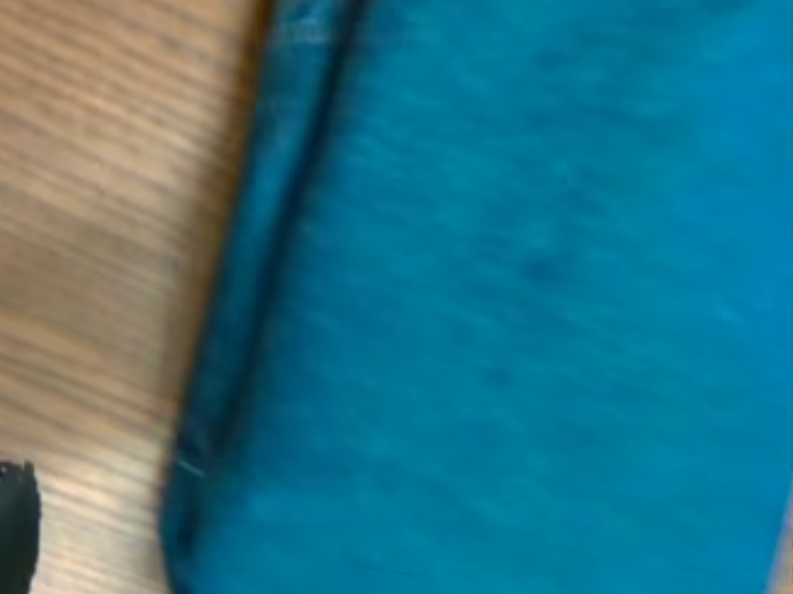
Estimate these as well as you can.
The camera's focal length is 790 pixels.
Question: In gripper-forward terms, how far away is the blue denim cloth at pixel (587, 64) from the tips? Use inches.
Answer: 6.5

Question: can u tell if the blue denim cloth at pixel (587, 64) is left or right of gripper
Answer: right

